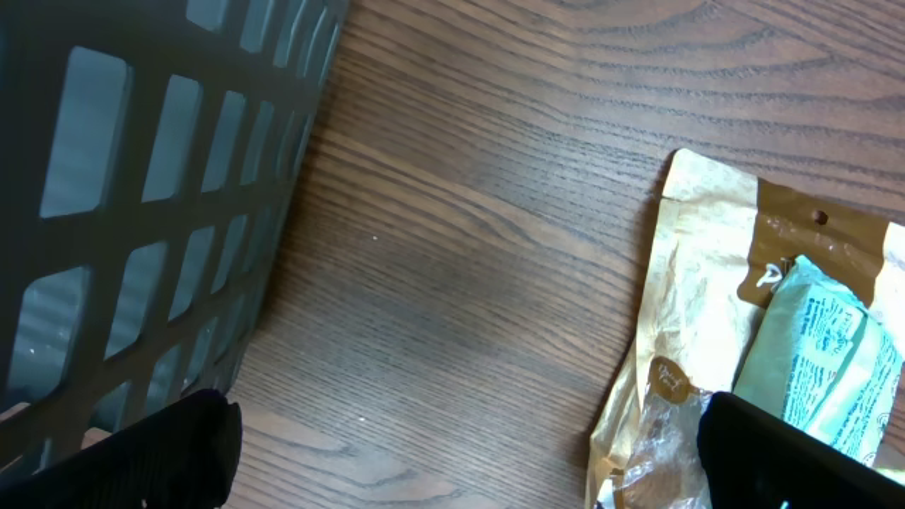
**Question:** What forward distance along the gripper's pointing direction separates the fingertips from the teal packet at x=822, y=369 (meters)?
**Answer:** 0.082 meters

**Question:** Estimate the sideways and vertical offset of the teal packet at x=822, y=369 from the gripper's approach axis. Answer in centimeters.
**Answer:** right by 15.7 centimeters, down by 5.6 centimeters

